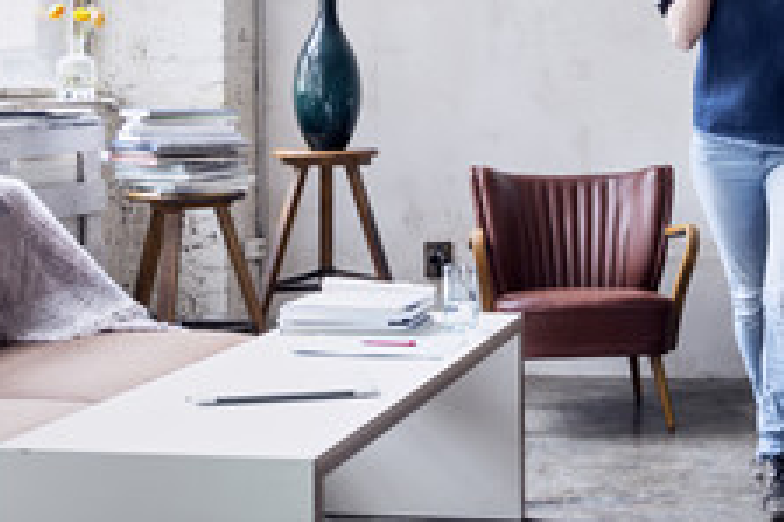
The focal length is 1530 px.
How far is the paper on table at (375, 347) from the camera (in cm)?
294.5
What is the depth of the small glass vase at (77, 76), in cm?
481.6
